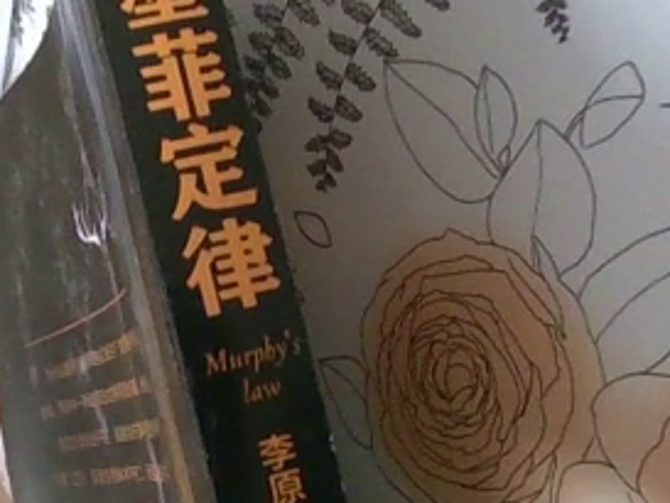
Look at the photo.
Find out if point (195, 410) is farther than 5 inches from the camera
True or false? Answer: false
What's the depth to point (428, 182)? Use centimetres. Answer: about 13.2 centimetres
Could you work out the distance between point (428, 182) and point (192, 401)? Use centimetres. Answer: about 5.3 centimetres
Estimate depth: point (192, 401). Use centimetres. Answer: about 9.2 centimetres
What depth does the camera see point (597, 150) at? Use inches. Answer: about 4.4 inches
